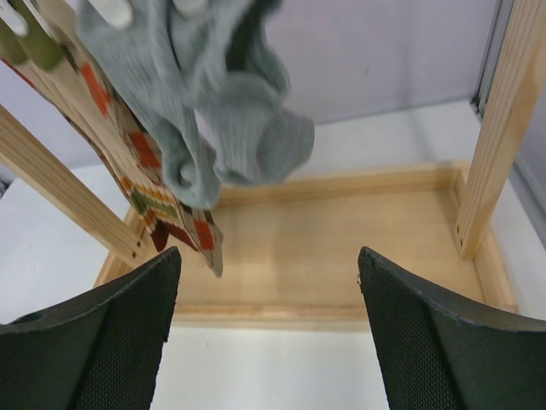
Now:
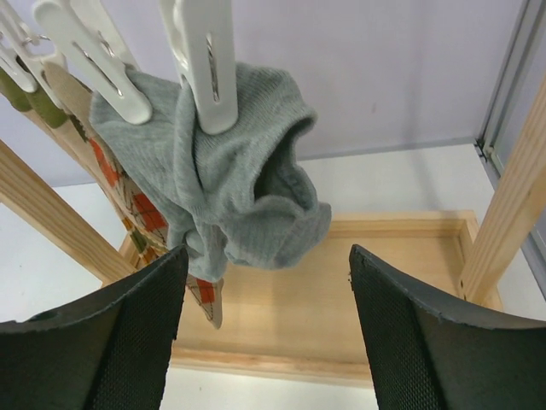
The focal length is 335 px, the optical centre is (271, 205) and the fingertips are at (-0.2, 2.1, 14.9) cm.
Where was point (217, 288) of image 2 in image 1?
[217, 240]
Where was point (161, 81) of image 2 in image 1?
out of view
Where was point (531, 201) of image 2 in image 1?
[514, 116]
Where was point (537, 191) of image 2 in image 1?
[518, 106]
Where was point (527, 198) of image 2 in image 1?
[510, 115]
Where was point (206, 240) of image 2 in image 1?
[196, 156]
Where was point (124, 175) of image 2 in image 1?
[115, 97]
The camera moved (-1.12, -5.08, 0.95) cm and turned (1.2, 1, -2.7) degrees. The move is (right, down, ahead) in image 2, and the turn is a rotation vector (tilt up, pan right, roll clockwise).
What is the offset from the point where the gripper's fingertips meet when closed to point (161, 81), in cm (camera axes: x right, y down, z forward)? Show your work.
In image 1: out of view, so can't triangulate
Estimated depth ≈ 14.5 cm
Right of the camera = (x - centre x) * depth / focal length = (161 - 271) * 14.5 / 335 = -4.8 cm
Down from the camera = (y - centre y) * depth / focal length = (81 - 205) * 14.5 / 335 = -5.4 cm
Offset = (right, down, depth) - fingertips = (-4.8, -5.4, 14.5) - (-0.2, 2.1, 14.9) = (-4.6, -7.5, -0.4) cm
Between the fingers? no
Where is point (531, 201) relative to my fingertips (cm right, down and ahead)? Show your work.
In image 1: (514, 116)
Lens distortion: small
With the camera's turn undone = (514, 116) rotated by (-1.2, -1, 2.7) degrees = (508, 136)
Parallax in y = 136 - 201 = -65 px
Pixels from centre = 136 - 205 = -69 px
Depth = (focal length * move down - pixels from centre * move ahead) / parallax = (335 * (-5.08) - (-69) * 0.95) / (-65) = (-1701.8 - (-65.55)) / (-65) = -1636.25 / (-65) = 25.2 cm
Right of the camera ≈ 19.9 cm
Down from the camera ≈ -0.4 cm
Offset = (right, down, depth) - fingertips = (19.9, -0.4, 25.2) - (-0.2, 2.1, 14.9) = (20.1, -2.5, 10.3) cm
Between the fingers? no
